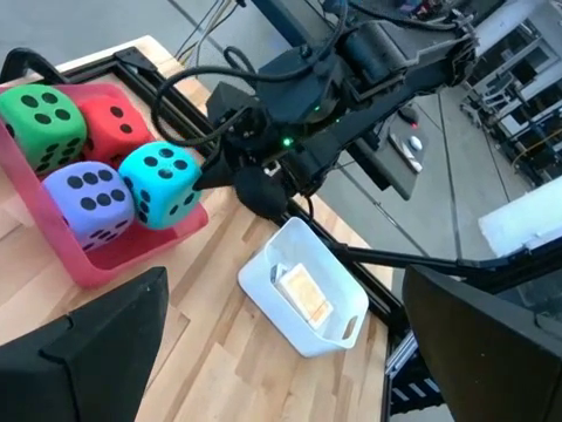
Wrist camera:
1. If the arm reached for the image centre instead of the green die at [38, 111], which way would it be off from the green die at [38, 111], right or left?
right
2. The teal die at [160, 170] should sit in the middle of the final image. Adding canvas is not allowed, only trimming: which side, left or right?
right
